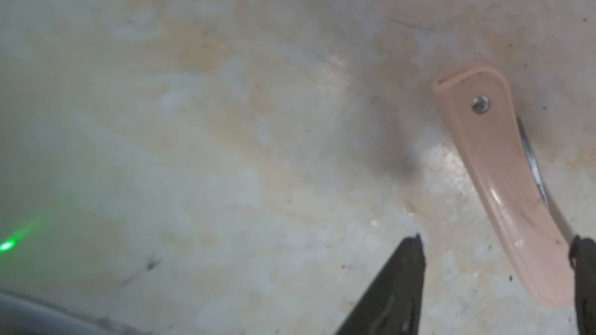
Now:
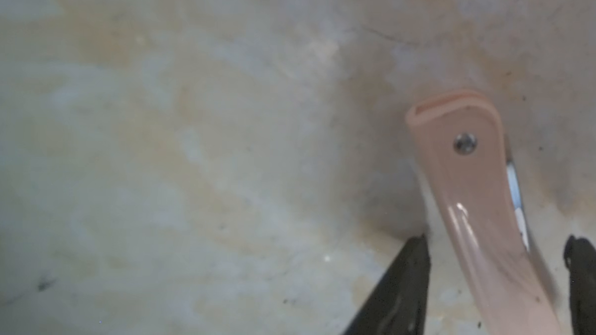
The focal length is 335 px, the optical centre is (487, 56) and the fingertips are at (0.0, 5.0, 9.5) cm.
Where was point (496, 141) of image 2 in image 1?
[506, 101]
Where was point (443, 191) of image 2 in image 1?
[468, 150]
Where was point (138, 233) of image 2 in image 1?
[224, 212]
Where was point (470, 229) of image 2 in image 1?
[493, 188]
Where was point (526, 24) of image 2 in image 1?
[519, 2]
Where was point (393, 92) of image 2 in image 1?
[418, 71]
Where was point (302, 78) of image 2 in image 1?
[346, 67]
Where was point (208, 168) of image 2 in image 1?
[276, 151]
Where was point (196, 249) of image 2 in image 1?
[269, 223]
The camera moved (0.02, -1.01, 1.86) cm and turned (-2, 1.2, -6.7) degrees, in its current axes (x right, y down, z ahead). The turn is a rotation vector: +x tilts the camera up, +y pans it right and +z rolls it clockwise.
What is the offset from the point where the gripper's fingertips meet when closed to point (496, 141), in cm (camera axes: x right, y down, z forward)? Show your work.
In image 1: (506, 101)
Lens distortion: small
With the camera's turn undone = (506, 101) rotated by (2, -1.2, 6.7) degrees = (494, 91)
Shift in y = 91 - 141 = -50 px
Pixels from centre = 91 - 56 = 35 px
Depth = (focal length · move down - pixels from centre · move ahead) / shift = (335 · (-1.01) - 35 · 1.86) / (-50) = (-338.35 - 65.1) / (-50) = -403.45 / (-50) = 8.1 cm
Right of the camera = (x - centre x) · depth / focal length = (496 - 487) · 8.1 / 335 = 0.2 cm
Down from the camera = (y - centre y) · depth / focal length = (141 - 56) · 8.1 / 335 = 2.1 cm
Offset = (right, down, depth) - fingertips = (0.2, 2.1, 8.1) - (0.0, 5.0, 9.5) = (0.2, -2.9, -1.4) cm
Is that point where the fingertips would close? no
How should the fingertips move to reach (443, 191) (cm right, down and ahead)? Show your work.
In image 1: (468, 150)
Lens distortion: small
With the camera's turn undone = (468, 150) rotated by (2, -1.2, 6.7) degrees = (451, 134)
Shift in y = 134 - 191 = -57 px
Pixels from centre = 134 - 56 = 78 px
Depth = (focal length · move down - pixels from centre · move ahead) / shift = (335 · (-1.01) - 78 · 1.86) / (-57) = (-338.35 - 145.08) / (-57) = -483.43 / (-57) = 8.5 cm
Right of the camera ≈ -1.1 cm
Down from the camera ≈ 3.2 cm
Offset = (right, down, depth) - fingertips = (-1.1, 3.2, 8.5) - (0.0, 5.0, 9.5) = (-1.1, -1.8, -1.0) cm
Is that point where the fingertips would close? no
